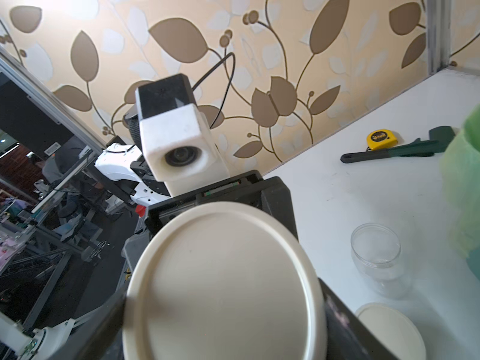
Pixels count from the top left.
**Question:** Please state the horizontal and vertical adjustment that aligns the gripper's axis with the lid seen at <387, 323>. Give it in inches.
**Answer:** 9 inches right / 8 inches down.

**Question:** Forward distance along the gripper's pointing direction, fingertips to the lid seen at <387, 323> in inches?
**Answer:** 4 inches.

